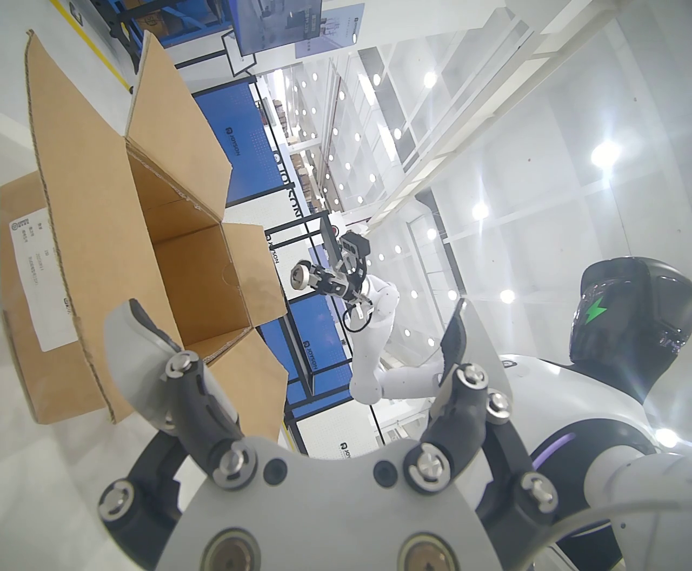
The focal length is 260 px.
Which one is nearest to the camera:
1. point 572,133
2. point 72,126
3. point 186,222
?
point 72,126

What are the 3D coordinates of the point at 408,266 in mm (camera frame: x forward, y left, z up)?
(6612, -1993, 604)

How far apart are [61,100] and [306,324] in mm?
3285

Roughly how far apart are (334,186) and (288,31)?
473.9 cm

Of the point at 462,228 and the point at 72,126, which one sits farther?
the point at 462,228

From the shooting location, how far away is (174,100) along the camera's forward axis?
0.295 meters

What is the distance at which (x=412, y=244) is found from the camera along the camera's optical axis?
6.409 m

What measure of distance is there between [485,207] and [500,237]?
0.641 metres

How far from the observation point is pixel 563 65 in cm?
323.1

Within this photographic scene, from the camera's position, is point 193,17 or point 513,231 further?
point 513,231

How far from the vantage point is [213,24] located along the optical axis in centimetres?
238.9

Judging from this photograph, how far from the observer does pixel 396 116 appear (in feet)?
17.352

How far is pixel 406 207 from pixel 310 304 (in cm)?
433.1

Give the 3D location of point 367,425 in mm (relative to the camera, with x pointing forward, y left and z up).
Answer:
(3276, -472, -1738)

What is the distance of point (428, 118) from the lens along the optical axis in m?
4.684

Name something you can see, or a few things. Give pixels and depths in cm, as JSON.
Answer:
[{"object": "green lightning sign", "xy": [596, 309], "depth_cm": 44.9}]

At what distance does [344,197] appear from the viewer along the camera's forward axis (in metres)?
7.048

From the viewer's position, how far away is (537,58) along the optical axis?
3132 millimetres
